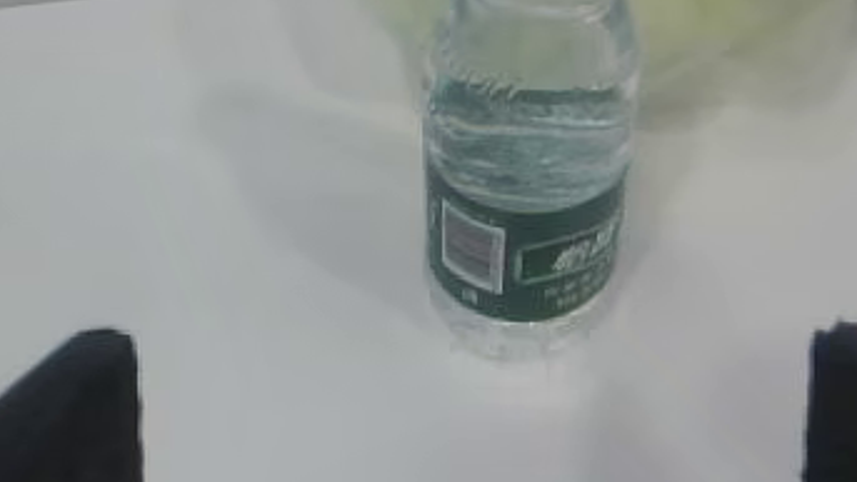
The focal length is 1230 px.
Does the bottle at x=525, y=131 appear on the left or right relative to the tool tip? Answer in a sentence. For alignment with the bottle at x=525, y=131, the direction of travel is right.
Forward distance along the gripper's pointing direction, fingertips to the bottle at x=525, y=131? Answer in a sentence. Moving straight along its axis, the tool tip reaches the level of the bottle at x=525, y=131 after 7.4 in.
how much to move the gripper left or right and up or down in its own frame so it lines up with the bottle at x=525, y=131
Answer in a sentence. To center the bottle at x=525, y=131 on the tool axis, the gripper moves 0.6 in to the right and 2.0 in down.
